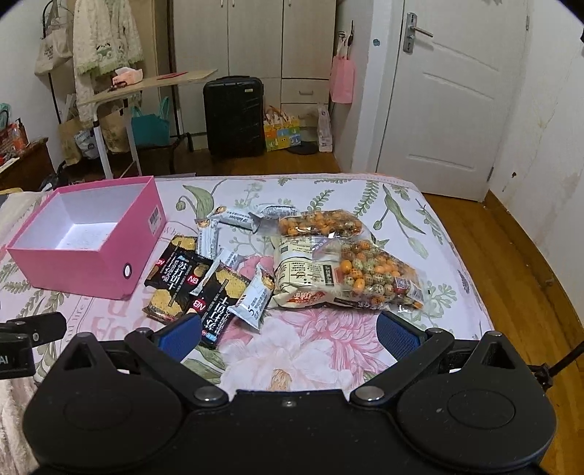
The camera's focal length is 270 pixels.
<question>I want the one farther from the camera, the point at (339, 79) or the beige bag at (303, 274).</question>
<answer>the point at (339, 79)</answer>
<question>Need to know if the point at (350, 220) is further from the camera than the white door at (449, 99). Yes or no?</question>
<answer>no</answer>
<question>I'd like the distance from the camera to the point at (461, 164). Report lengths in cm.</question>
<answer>approx. 133.9 centimetres</answer>
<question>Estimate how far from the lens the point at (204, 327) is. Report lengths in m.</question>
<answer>approx. 0.334 metres</answer>
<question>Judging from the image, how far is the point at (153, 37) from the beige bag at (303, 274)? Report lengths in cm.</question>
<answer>approx. 193.9 centimetres</answer>
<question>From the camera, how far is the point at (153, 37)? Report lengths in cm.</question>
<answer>approx. 122.2 centimetres</answer>
